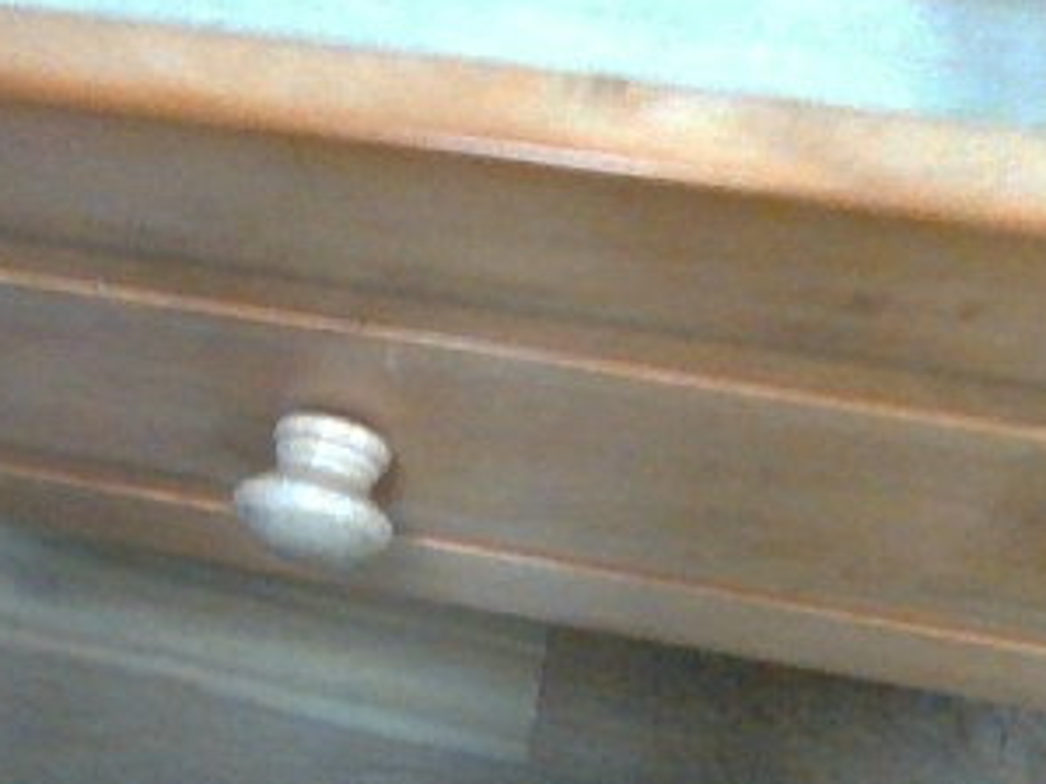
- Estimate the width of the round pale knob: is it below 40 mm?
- Yes
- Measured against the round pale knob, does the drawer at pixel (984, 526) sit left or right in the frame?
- Right
